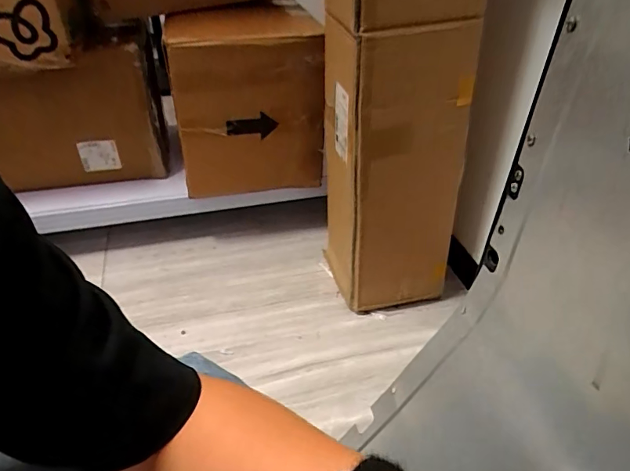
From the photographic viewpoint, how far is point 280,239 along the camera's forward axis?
114.1 centimetres

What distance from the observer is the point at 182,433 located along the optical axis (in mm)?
273

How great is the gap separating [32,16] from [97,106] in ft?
0.732

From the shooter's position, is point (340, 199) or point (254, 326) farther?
point (340, 199)

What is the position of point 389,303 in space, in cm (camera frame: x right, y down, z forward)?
(15.5, 14.0, 94.4)

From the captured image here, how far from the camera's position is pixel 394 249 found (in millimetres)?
894

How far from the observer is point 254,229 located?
3.797 ft

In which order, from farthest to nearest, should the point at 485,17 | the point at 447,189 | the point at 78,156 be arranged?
1. the point at 78,156
2. the point at 447,189
3. the point at 485,17

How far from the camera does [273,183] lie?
1036 mm

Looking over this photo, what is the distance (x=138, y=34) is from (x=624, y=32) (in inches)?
40.17

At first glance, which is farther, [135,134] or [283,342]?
[135,134]

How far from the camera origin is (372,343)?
2.902 ft

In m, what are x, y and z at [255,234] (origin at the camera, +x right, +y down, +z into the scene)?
(-0.151, -0.003, 1.159)

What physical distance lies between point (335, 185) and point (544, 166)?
0.782m

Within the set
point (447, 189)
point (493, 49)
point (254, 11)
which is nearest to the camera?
point (493, 49)

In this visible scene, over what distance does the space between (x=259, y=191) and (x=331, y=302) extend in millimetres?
303

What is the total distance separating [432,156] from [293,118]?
0.311 metres

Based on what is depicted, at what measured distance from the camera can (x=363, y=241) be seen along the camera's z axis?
2.845ft

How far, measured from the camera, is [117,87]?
36.21 inches

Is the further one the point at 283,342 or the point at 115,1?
the point at 115,1

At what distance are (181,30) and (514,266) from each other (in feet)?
2.518

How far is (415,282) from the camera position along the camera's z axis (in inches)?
36.95

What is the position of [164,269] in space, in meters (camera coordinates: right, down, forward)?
(-0.351, 0.080, 1.058)
